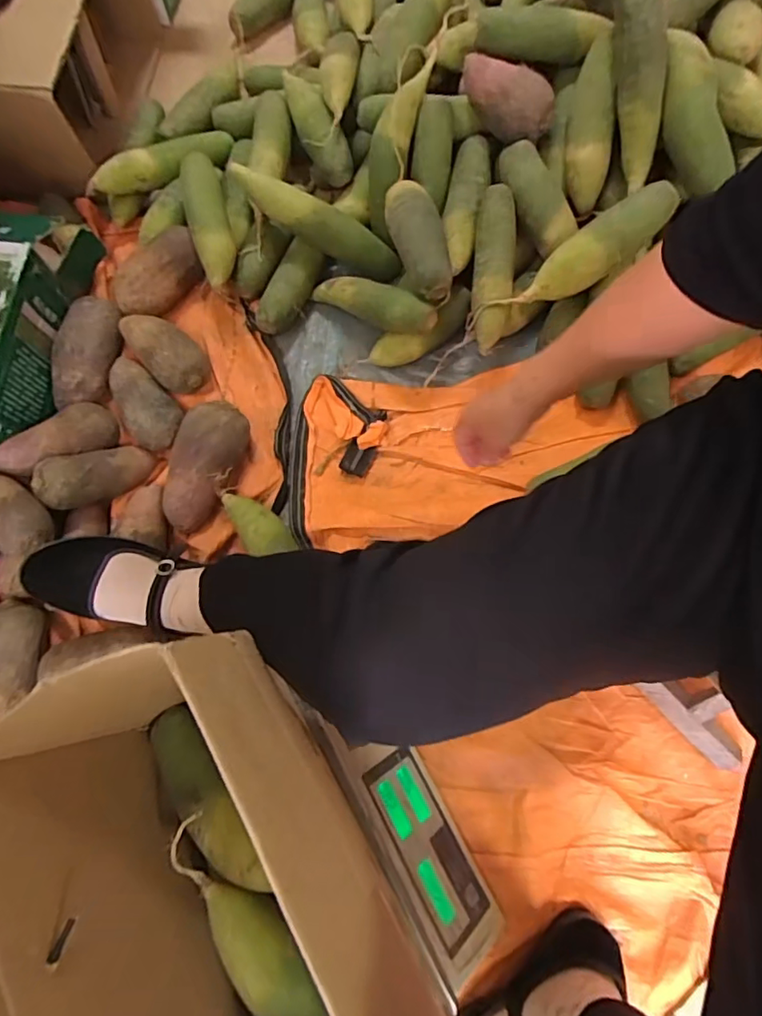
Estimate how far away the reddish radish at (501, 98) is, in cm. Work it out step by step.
Opposite edges: (461, 91), (553, 91)
Physical span ≈ 12.1 cm
Span in pixels = 553 - 461 = 92 px
Focal length ≈ 540 px
Depth = focal length · physical span / span in pixels = 540 · 12.1 / 92 = 71.0 cm
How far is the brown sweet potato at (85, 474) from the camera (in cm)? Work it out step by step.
Opposite edges: (30, 487), (155, 468)
Physical span ≈ 15.8 cm
Span in pixels = √((155 - 30)² + (487 - 468)²) = 126 px
Depth = focal length · physical span / span in pixels = 540 · 15.8 / 126 = 67.7 cm
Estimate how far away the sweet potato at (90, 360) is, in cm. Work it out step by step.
Opposite edges: (94, 296), (58, 410)
Physical span ≈ 16.3 cm
Span in pixels = √((94 - 58)² + (410 - 296)²) = 120 px
Depth = focal length · physical span / span in pixels = 540 · 16.3 / 120 = 73.3 cm
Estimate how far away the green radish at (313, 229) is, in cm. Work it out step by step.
Opposite edges: (227, 169), (399, 272)
Physical span ≈ 27.7 cm
Span in pixels = √((399 - 227)² + (272 - 169)²) = 200 px
Depth = focal length · physical span / span in pixels = 540 · 27.7 / 200 = 74.8 cm
